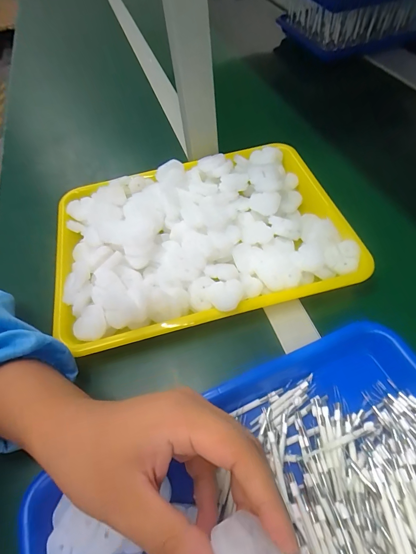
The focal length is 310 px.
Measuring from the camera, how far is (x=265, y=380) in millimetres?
272

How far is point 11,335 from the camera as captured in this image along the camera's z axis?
24.2 cm

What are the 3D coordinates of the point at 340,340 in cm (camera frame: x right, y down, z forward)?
(12.0, 5.8, 28.2)

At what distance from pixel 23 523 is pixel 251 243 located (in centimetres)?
30.7

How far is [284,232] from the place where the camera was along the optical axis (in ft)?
1.17

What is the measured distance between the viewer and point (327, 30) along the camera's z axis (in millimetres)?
648

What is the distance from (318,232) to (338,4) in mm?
547

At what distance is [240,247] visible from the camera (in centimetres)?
34.6

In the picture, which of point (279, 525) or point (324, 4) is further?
point (324, 4)

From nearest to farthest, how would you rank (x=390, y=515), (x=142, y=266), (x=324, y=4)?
(x=390, y=515) → (x=142, y=266) → (x=324, y=4)

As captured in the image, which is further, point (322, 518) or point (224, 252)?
point (224, 252)

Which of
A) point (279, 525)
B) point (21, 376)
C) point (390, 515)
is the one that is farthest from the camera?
point (21, 376)

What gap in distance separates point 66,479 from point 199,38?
0.44m

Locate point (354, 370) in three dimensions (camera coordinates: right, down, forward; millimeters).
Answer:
(134, 86, 285)

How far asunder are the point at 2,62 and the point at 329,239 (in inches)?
90.83

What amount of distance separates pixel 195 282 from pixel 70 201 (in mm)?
216

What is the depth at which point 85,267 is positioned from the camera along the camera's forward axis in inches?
13.34

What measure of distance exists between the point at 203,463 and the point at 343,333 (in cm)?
16.3

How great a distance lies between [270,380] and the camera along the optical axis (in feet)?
0.90

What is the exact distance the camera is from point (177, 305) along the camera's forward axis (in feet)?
1.06

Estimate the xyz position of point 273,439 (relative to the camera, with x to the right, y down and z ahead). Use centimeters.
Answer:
(5.1, 12.8, 24.5)

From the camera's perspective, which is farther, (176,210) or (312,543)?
(176,210)

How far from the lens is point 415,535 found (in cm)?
19.2
